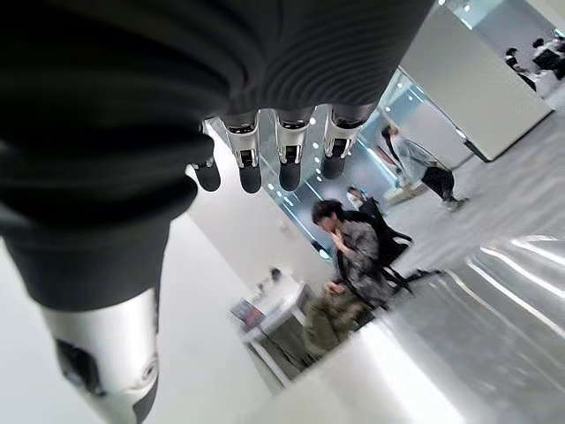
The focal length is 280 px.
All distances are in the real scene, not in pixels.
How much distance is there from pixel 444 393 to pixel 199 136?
1.016 ft

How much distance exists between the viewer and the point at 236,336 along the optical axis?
182.6 centimetres

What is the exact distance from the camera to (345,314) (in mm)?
1671

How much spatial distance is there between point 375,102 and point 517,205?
8.658ft

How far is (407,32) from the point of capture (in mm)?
67

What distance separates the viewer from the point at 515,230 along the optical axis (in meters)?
1.817

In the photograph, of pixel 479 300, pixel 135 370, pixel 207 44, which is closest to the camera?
pixel 207 44

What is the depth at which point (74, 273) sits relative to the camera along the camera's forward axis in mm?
54

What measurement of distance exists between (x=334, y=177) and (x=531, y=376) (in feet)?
0.708

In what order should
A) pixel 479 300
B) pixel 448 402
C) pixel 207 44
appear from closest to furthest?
1. pixel 207 44
2. pixel 448 402
3. pixel 479 300

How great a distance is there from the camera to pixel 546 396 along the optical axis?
18.7 centimetres

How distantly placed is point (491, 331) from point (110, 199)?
35.6 cm

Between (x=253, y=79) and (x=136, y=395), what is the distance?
8.3 centimetres

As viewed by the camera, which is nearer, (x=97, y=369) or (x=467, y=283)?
(x=97, y=369)

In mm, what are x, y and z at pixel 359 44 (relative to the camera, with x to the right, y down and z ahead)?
(22, -42, 65)

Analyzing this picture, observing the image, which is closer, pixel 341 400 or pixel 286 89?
pixel 286 89

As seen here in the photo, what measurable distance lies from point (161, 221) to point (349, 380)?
40.2 centimetres

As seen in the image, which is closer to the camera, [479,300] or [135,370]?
[135,370]

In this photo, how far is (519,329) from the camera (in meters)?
0.255

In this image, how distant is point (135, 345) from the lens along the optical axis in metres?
0.067

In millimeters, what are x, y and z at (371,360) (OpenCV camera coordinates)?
(142, 181, 380)

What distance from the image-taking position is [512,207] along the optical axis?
81.13 inches

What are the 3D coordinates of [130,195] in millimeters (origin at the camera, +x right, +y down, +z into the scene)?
(-25, -6, 52)
